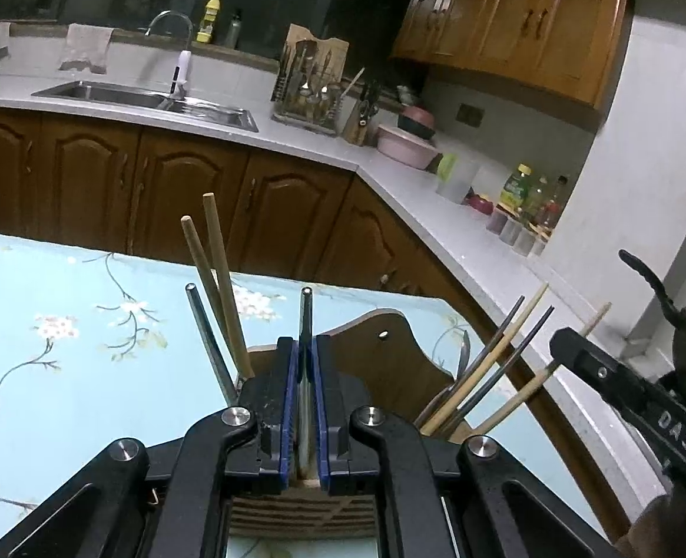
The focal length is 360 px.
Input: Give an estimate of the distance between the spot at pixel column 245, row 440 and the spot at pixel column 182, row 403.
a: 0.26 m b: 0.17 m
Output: a
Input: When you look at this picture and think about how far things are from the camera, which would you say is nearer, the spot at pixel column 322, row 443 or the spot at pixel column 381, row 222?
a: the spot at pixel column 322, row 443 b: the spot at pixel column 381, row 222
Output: a
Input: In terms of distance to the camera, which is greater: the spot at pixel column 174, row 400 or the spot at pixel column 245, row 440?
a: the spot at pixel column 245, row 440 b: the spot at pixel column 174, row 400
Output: b
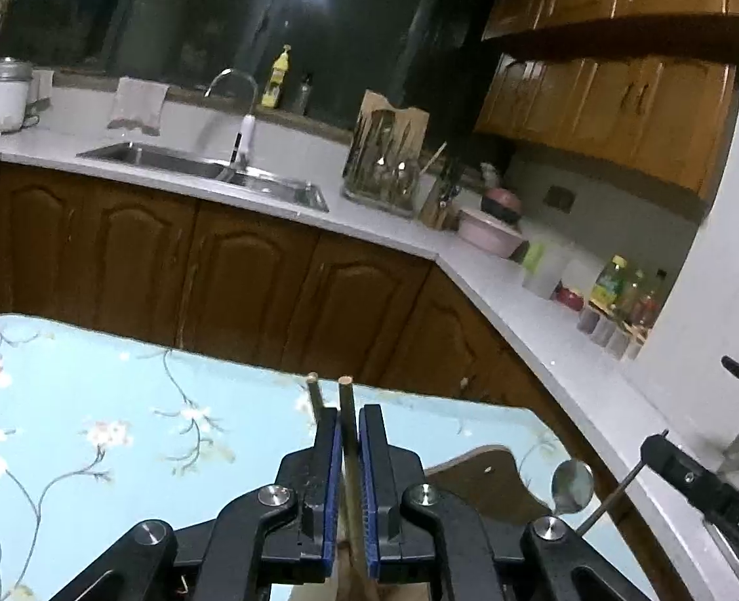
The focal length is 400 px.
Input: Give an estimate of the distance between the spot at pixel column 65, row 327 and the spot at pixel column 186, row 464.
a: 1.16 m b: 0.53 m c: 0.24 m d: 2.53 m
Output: c
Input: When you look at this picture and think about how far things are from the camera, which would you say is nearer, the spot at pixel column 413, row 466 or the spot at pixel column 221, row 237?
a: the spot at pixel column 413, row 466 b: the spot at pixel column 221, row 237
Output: a
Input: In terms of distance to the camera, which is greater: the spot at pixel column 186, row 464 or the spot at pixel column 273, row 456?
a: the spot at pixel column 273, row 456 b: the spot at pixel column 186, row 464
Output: a
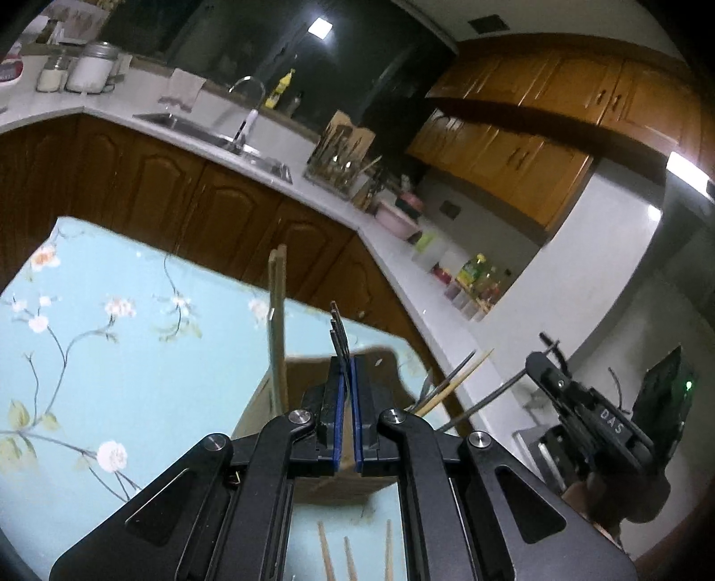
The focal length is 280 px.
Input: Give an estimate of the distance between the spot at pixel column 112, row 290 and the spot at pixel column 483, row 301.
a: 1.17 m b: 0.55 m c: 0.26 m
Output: a
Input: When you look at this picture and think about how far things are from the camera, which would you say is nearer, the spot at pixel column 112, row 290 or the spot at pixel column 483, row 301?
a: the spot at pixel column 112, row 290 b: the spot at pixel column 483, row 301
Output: a
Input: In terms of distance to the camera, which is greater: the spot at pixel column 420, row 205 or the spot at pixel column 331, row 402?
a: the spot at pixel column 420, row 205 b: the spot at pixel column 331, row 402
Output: a
